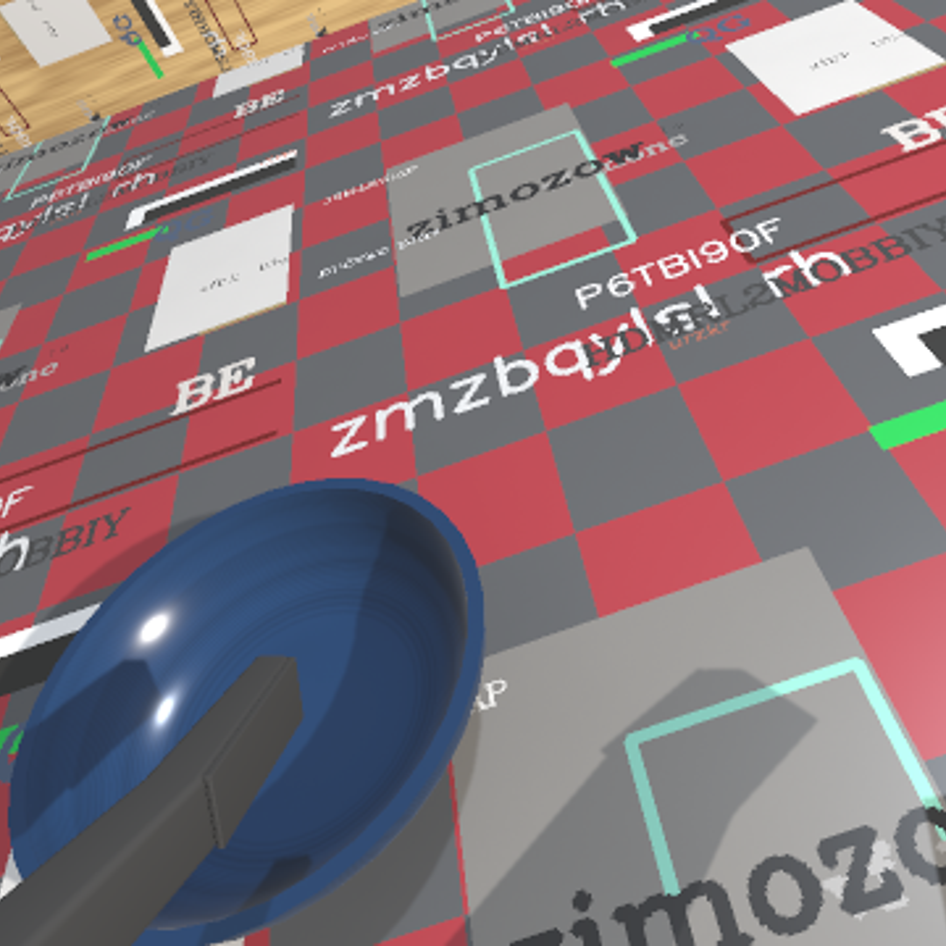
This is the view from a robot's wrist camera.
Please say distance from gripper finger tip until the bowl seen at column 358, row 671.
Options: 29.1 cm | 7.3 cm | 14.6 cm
7.3 cm

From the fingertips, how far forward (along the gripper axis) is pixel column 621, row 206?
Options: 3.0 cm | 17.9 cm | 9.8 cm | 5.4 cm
17.9 cm

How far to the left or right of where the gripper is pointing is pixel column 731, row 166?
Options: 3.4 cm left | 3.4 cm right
3.4 cm right

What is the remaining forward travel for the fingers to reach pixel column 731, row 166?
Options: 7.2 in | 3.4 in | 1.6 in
7.2 in

